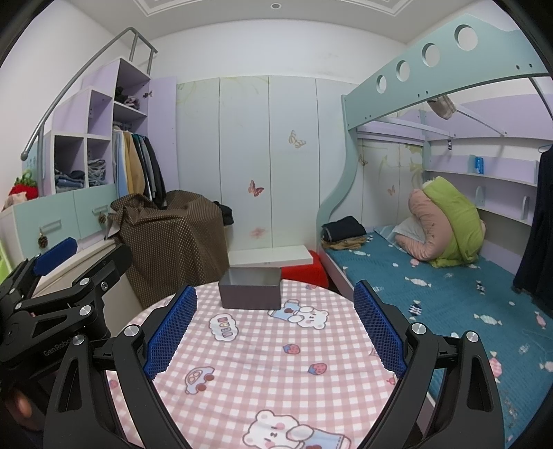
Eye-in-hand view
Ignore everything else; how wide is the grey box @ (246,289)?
142 mm
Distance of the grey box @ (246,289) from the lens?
468 mm
